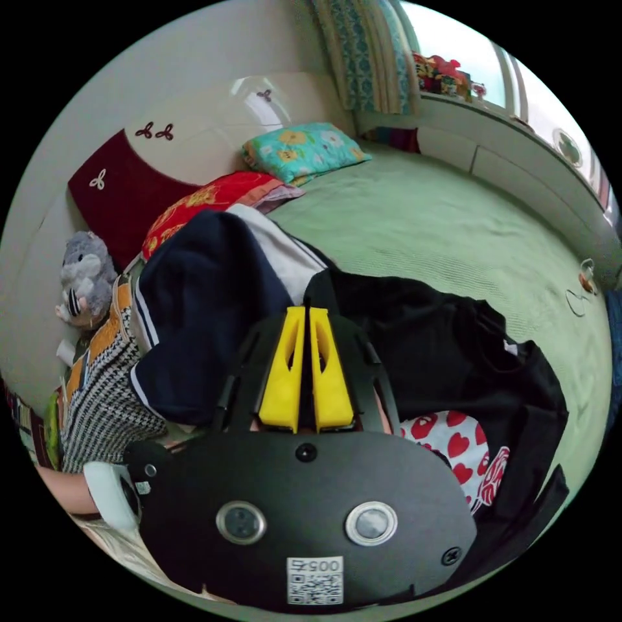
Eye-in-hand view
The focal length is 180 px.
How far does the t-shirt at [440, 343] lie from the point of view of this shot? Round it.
I'd estimate 0.24 meters.

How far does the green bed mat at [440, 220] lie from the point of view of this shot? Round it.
I'd estimate 0.40 meters.

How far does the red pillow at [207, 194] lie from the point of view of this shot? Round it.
I'd estimate 0.49 meters.

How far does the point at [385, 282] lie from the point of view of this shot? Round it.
I'd estimate 0.26 meters.

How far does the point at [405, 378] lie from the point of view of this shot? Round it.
I'd estimate 0.23 meters.

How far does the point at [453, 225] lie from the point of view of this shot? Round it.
I'd estimate 0.38 meters.

